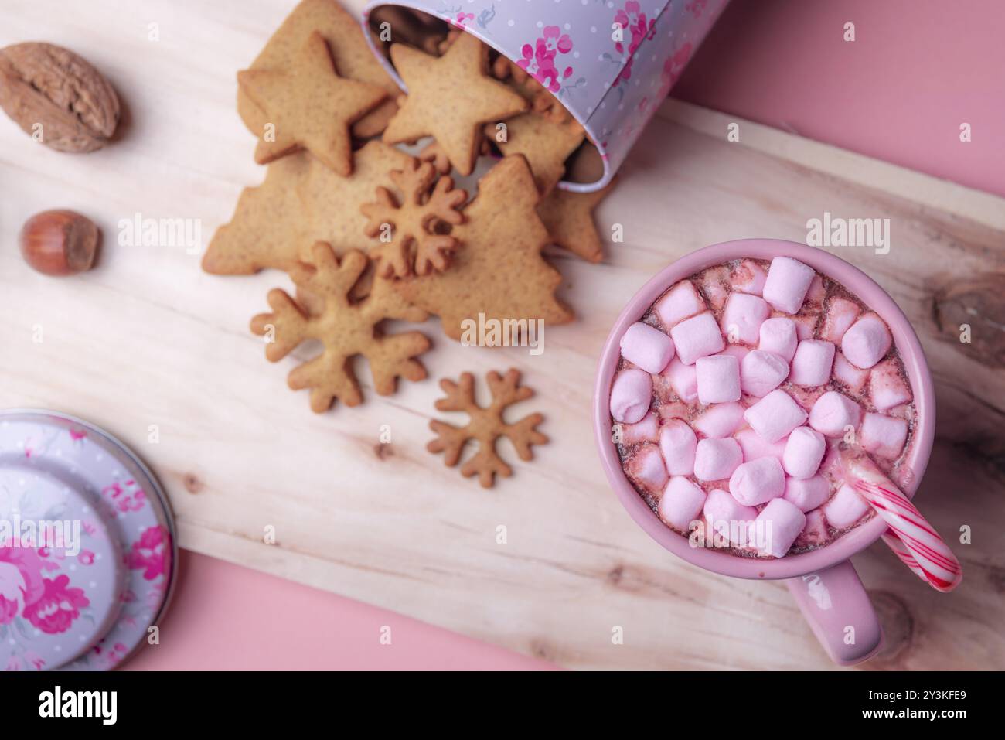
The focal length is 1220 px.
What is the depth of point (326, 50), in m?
0.340
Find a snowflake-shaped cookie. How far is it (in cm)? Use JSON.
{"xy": [342, 330], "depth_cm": 34.2}
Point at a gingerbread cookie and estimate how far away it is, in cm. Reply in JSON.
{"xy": [301, 210], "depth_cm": 34.6}
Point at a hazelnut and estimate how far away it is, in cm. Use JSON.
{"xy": [59, 243], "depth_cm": 34.1}
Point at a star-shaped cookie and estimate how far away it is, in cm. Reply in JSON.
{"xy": [451, 99], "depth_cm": 32.4}
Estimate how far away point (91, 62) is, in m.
0.350
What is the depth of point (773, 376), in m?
0.290
